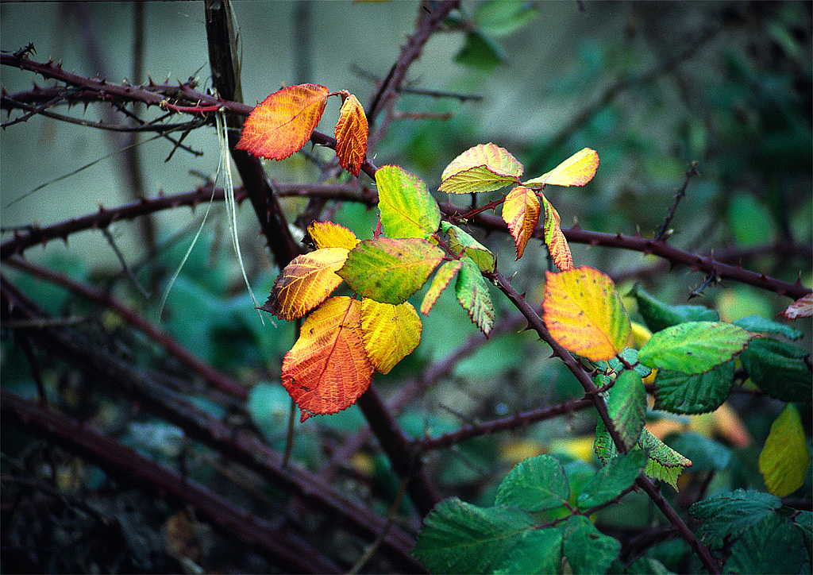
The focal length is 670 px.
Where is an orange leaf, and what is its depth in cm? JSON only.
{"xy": [329, 360], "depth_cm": 28.4}
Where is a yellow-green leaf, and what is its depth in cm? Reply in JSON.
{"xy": [585, 313], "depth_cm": 27.7}
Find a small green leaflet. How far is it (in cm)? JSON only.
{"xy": [693, 346], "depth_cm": 27.6}
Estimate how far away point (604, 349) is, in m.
0.271
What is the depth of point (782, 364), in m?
0.344
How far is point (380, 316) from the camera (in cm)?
28.7
